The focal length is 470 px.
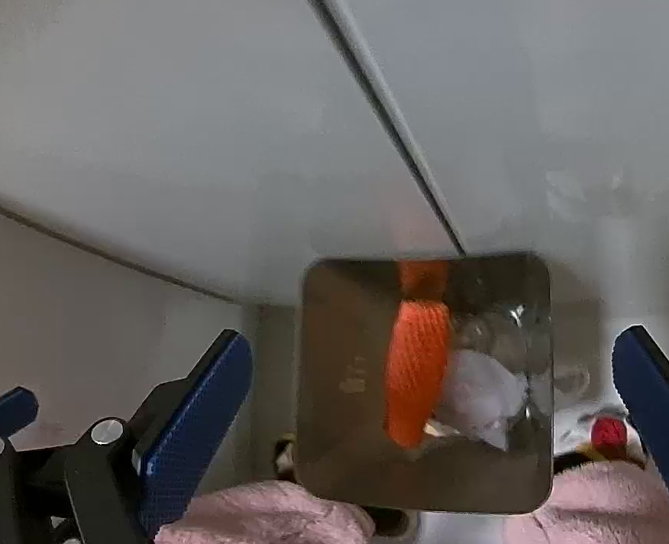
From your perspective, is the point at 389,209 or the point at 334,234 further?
the point at 334,234

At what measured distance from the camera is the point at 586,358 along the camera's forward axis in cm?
53.4

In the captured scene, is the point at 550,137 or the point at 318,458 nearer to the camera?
the point at 550,137

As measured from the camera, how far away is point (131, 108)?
0.165 metres

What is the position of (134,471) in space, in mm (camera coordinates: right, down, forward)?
(-38, 37, 75)

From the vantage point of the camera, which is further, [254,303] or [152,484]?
[254,303]

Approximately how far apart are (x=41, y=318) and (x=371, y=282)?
31.9 centimetres

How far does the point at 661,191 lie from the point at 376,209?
15.1 cm

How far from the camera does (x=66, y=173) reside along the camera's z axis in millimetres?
242

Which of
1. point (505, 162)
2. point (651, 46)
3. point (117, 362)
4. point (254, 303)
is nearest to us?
point (651, 46)

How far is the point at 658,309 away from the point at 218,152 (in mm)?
549

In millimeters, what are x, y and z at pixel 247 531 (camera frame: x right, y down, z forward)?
(-105, 279, 448)

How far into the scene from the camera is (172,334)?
558mm

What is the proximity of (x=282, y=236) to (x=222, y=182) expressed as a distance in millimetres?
100

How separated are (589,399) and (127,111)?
1.939ft

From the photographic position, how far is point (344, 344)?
1.163 feet

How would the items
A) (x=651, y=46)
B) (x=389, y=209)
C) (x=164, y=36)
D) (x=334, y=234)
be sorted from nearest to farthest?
(x=651, y=46)
(x=164, y=36)
(x=389, y=209)
(x=334, y=234)

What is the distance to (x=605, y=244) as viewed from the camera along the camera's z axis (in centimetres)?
27.7

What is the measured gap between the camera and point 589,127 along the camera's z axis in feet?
0.464

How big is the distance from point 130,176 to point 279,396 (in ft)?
1.745

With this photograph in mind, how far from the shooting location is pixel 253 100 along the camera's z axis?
154 mm

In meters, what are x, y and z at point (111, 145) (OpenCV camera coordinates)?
(-0.109, -0.055, 0.200)

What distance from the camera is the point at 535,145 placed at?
161 mm
